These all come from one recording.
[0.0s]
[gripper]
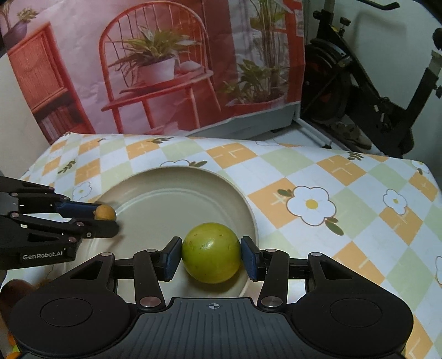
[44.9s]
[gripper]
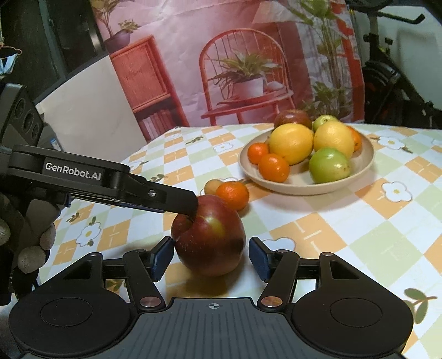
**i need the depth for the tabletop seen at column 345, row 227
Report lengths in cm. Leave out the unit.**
16.5

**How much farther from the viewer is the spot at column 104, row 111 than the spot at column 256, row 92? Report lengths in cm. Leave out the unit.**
22.4

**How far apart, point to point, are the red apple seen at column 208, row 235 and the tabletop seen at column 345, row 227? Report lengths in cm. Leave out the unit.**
13.7

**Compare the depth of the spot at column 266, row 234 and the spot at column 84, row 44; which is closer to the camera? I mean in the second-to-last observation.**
spot at column 266, row 234

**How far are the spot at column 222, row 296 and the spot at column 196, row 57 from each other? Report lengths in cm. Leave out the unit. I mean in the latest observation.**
88.6

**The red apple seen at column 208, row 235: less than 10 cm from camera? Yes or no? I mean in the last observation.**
no

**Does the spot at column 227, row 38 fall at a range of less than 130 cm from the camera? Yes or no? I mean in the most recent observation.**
yes

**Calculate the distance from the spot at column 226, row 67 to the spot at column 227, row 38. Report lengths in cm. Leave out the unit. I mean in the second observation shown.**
14.3

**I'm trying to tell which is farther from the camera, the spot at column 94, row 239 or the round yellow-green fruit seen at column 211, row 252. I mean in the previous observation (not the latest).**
spot at column 94, row 239

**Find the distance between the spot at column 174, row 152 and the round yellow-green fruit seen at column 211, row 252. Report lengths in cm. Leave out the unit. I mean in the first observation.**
22.0

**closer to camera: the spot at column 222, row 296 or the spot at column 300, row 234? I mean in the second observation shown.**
spot at column 222, row 296

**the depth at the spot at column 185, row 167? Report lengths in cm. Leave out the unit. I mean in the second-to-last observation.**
23.5

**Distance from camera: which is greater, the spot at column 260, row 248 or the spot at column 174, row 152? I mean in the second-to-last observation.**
spot at column 174, row 152

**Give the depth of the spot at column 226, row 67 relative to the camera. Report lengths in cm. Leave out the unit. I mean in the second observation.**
77.8

